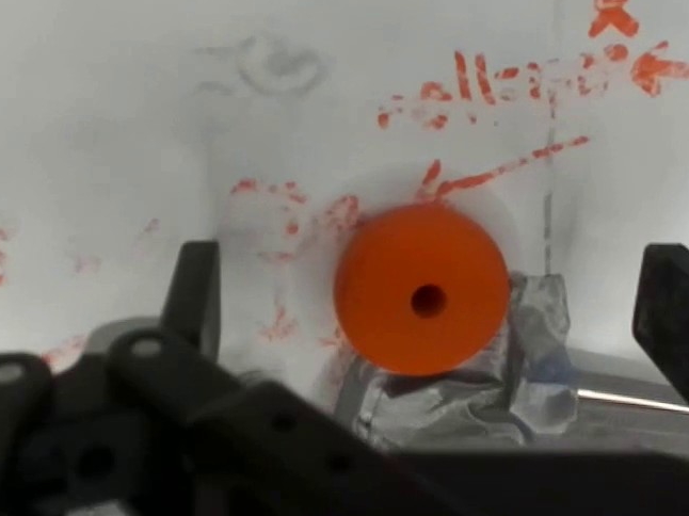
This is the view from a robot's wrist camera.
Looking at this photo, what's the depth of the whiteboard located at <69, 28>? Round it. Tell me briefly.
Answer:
That's 0.15 m.
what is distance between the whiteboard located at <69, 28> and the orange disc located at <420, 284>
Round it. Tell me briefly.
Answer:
That's roughly 0.09 m.
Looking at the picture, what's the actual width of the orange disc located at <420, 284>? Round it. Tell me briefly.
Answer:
About 0.04 m, judging by the image.
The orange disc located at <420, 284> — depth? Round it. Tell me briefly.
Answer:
It's roughly 0.17 m from the lens.
